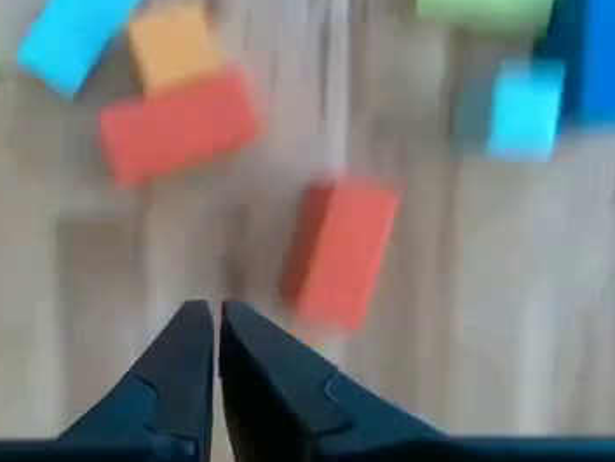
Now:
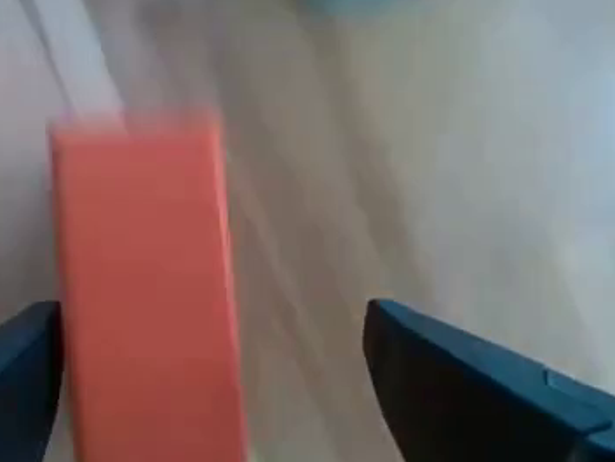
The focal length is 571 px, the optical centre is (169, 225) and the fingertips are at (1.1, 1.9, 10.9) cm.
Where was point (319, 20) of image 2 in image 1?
[455, 155]
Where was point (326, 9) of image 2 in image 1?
[460, 152]
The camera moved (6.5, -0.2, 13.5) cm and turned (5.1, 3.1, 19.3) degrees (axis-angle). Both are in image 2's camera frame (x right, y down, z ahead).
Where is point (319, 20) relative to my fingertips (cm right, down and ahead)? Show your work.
In image 1: (455, 155)
Lens distortion: small
With the camera's turn undone = (455, 155) rotated by (-5.1, -3.1, -19.3) degrees = (385, 124)
Parallax in y = 124 − 20 = 104 px
Pixels from centre = 124 − 225 = -101 px
Depth = (focal length × move down − pixels from centre × move ahead) / parallax = (571 × (-0.2) − (-101) × 13.5) / 104 = (-114.2 − (-1363.5)) / 104 = 1249.3 / 104 = 12.0 cm
Right of the camera = (x − centre x) × depth / focal length = (319 − 169) × 12.0 / 571 = 3.2 cm
Down from the camera = (y − centre y) × depth / focal length = (20 − 225) × 12.0 / 571 = -4.3 cm
From the fingertips = (right, down, depth) − fingertips = (3.2, -4.3, 12.0) − (1.1, 1.9, 10.9) = (2.1, -6.2, 1.1) cm
Between the fingers? no
